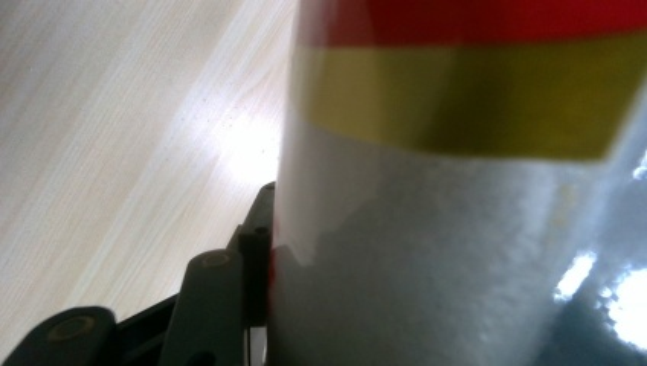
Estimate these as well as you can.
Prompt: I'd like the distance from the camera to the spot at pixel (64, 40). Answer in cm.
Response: Roughly 13.9 centimetres

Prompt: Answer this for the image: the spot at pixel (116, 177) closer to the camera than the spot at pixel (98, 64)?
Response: No

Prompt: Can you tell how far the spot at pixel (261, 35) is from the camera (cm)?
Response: Roughly 25.6 centimetres

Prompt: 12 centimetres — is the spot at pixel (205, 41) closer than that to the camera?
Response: No

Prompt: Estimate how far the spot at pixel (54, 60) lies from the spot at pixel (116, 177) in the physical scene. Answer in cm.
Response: Roughly 7.4 centimetres

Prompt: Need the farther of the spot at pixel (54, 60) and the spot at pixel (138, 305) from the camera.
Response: The spot at pixel (138, 305)

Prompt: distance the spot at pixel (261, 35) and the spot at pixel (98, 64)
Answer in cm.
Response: Roughly 13.0 centimetres

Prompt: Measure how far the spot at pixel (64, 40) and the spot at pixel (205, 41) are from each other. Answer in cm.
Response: Roughly 8.2 centimetres

